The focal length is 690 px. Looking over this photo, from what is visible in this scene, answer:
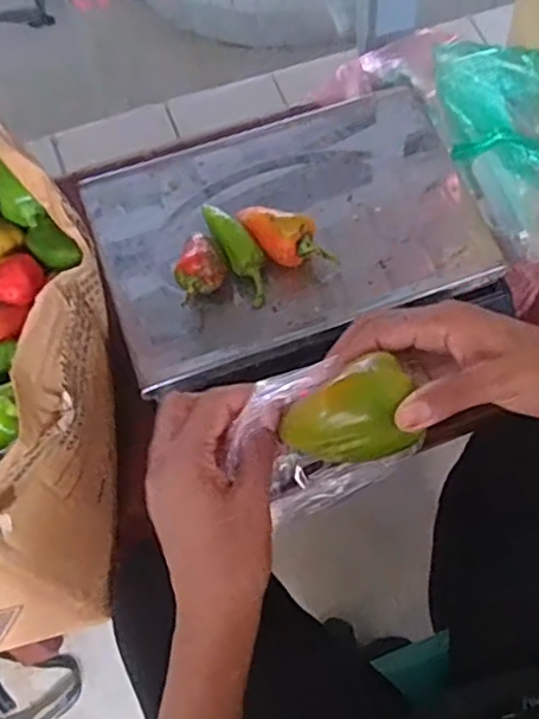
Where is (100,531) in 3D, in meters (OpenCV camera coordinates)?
(-0.132, 0.137, 0.556)

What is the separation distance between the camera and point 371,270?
60.9 cm

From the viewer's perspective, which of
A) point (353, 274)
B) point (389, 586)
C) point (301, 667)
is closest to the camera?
point (301, 667)

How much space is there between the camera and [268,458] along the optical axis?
38.4 cm

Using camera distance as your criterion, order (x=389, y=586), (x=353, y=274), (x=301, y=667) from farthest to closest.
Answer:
1. (x=389, y=586)
2. (x=353, y=274)
3. (x=301, y=667)

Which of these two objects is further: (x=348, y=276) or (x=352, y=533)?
(x=352, y=533)

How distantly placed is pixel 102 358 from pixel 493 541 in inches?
16.27

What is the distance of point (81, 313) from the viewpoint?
1.744 feet

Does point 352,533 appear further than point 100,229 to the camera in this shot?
Yes

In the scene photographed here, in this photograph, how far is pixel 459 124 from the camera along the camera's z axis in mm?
694

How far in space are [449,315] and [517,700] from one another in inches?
9.91

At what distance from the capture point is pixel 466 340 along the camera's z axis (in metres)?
0.367

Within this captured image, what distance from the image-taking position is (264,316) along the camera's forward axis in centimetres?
60.9

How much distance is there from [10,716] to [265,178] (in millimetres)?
806

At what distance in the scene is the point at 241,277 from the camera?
1.994ft

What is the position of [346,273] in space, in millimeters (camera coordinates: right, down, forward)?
(70, -75, 612)

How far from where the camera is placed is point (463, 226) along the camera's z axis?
61.7cm

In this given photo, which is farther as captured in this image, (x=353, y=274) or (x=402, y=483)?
(x=402, y=483)

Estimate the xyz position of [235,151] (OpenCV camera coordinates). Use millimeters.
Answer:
(-29, -194, 675)

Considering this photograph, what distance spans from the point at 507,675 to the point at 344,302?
0.326 m

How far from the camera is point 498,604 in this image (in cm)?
62.7

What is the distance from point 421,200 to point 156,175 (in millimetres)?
245

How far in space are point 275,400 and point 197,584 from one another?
10.7cm
